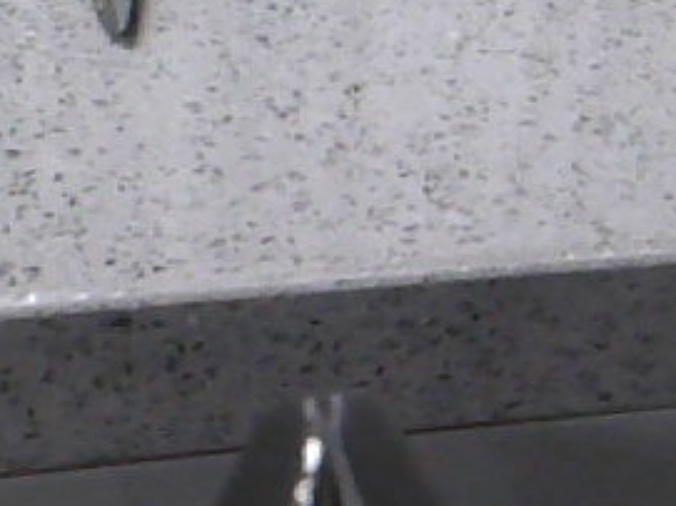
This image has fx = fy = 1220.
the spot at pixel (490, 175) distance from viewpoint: 22 cm
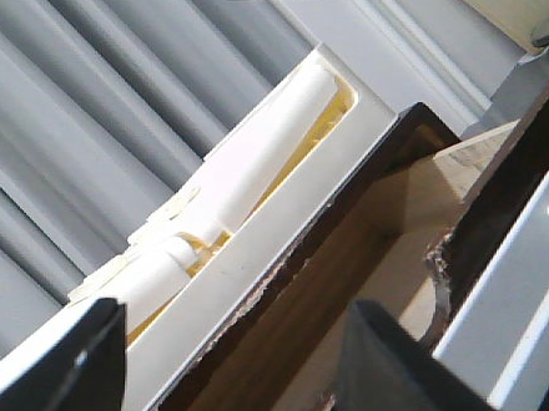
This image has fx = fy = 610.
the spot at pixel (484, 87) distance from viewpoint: 117 cm
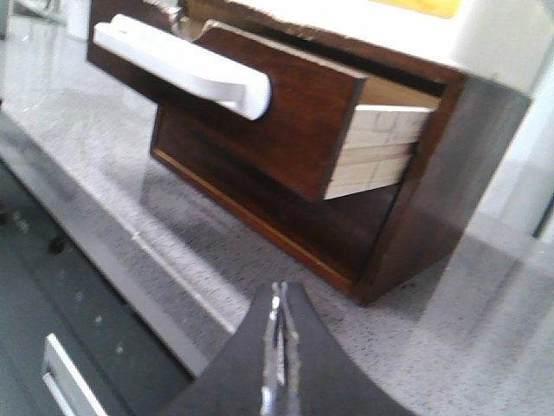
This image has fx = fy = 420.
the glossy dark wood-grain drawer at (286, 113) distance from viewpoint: 27 cm
